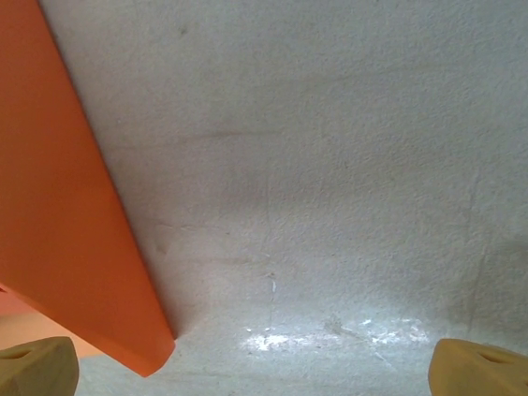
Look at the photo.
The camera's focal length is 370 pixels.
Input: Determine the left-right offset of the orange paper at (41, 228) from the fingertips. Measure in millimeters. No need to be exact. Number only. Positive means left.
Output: 66
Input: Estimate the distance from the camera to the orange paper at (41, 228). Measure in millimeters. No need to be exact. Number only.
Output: 115
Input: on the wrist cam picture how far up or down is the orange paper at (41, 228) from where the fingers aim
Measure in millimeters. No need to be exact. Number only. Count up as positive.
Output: 19
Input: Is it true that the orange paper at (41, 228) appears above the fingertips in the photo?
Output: yes
